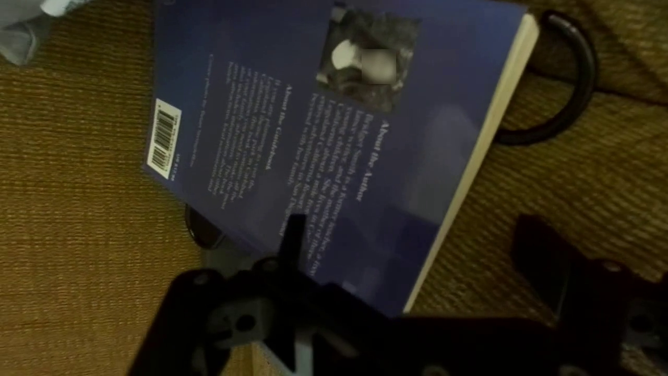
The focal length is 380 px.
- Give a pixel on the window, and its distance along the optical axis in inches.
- Not found.
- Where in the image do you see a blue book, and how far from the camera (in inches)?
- [334, 131], 7 inches
